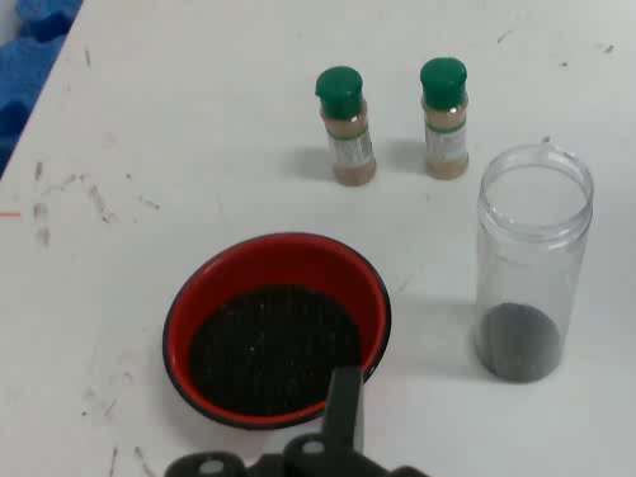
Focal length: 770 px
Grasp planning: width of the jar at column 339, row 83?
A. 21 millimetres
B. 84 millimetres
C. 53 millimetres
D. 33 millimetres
D
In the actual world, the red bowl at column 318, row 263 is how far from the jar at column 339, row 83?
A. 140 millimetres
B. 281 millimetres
A
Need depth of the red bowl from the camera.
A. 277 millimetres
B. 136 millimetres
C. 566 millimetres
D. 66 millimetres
C
